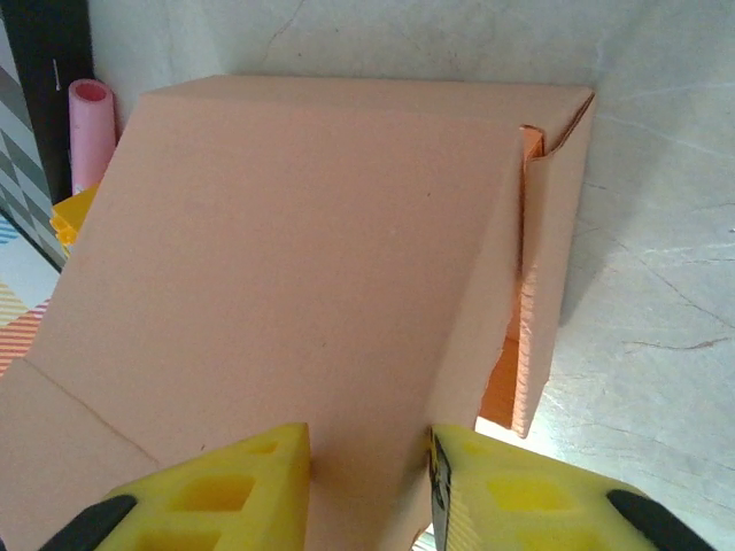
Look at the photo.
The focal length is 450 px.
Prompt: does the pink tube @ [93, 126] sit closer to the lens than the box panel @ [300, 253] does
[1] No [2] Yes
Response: 1

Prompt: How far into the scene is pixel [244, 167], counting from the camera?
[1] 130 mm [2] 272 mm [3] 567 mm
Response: 1

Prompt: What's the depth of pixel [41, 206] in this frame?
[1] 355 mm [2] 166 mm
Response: 1

